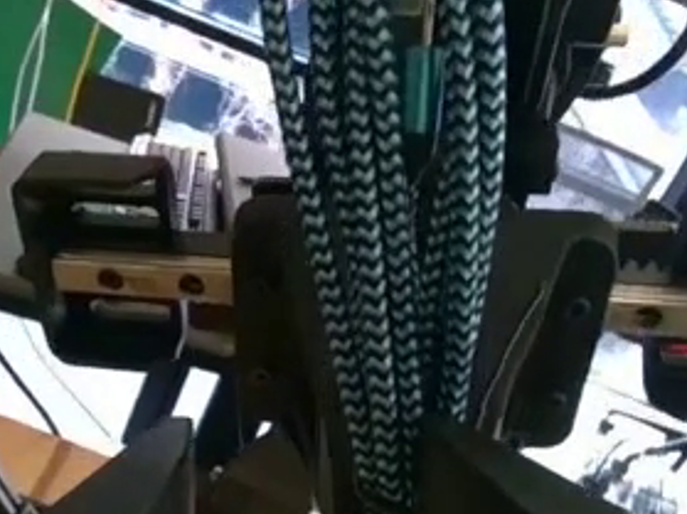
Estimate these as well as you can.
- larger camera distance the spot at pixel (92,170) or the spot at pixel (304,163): The spot at pixel (92,170)
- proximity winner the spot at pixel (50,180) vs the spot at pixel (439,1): The spot at pixel (439,1)
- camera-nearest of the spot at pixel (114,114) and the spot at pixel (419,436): The spot at pixel (419,436)
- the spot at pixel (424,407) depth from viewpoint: 10.7 centimeters
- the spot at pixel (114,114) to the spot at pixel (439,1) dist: 297.8 centimeters
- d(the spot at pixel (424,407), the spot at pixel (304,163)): 3.6 centimeters
